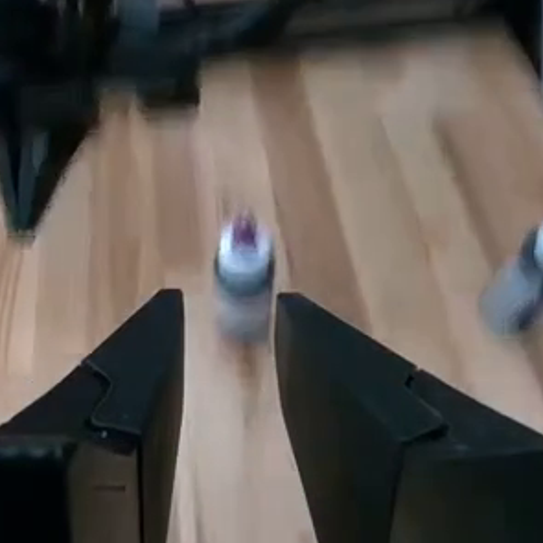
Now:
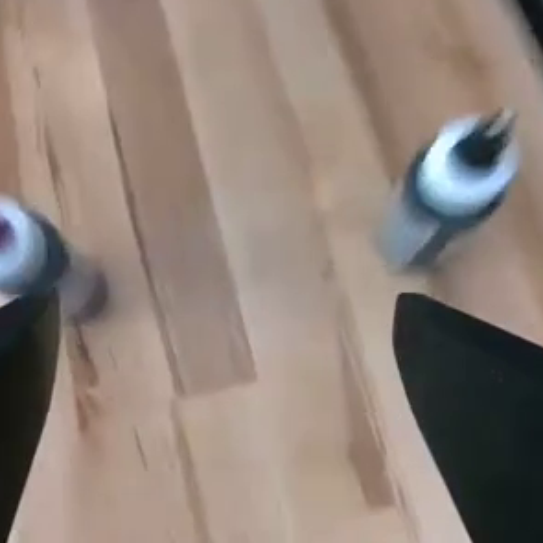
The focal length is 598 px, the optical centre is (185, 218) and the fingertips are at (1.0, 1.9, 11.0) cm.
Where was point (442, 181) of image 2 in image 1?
out of view
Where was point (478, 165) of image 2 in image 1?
out of view
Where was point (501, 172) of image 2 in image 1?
out of view
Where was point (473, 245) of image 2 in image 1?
out of view
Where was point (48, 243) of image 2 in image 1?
[269, 258]
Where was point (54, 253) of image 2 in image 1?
[273, 265]
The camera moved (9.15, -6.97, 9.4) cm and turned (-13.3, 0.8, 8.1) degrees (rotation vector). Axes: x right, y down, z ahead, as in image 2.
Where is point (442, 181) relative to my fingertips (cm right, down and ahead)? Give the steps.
Same point in image 1: out of view, so can't triangulate
Estimated depth: about 20.5 cm
Right of the camera = (x - centre x) * depth / focal length = (442 - 185) * 20.5 / 598 = 8.8 cm
Down from the camera = (y - centre y) * depth / focal length = (181 - 218) * 20.5 / 598 = -1.3 cm
Offset = (right, down, depth) - fingertips = (8.8, -1.3, 20.5) - (1.0, 1.9, 11.0) = (7.8, -3.2, 9.5) cm
Between the fingers? no
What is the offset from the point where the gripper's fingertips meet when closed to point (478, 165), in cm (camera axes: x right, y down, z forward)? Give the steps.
Same point in image 1: out of view, so can't triangulate
Estimated depth: about 19.6 cm
Right of the camera = (x - centre x) * depth / focal length = (478 - 185) * 19.6 / 598 = 9.6 cm
Down from the camera = (y - centre y) * depth / focal length = (165 - 218) * 19.6 / 598 = -1.7 cm
Offset = (right, down, depth) - fingertips = (9.6, -1.7, 19.6) - (1.0, 1.9, 11.0) = (8.6, -3.6, 8.6) cm
Between the fingers? no
